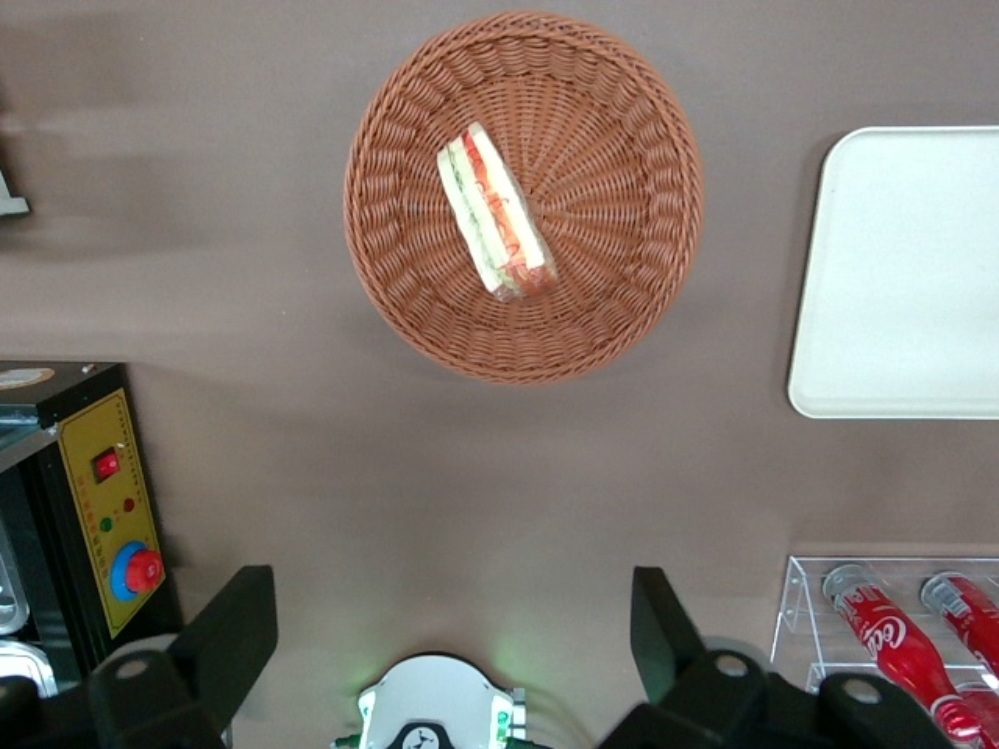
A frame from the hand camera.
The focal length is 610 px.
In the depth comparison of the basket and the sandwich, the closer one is the sandwich.
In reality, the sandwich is 2.1 in wide.
